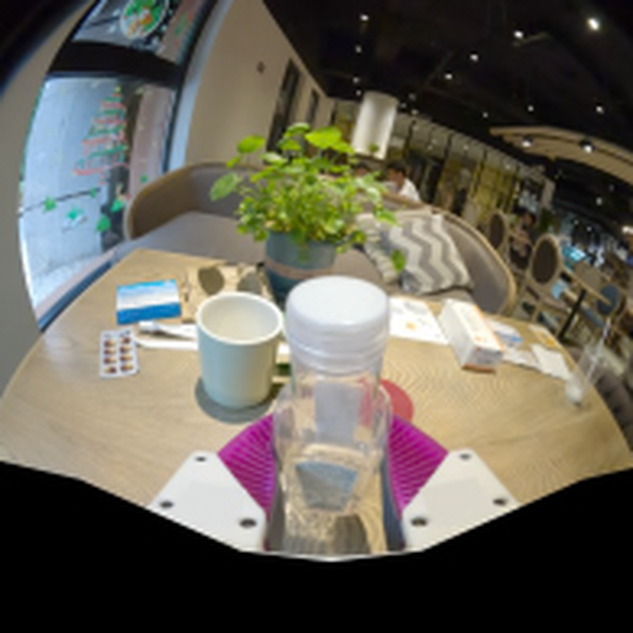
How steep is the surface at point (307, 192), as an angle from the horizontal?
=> ~45°
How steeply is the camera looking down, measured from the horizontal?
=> ~32°
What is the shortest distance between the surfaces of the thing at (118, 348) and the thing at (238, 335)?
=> ~0.091 m
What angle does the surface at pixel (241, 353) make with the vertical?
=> ~2°
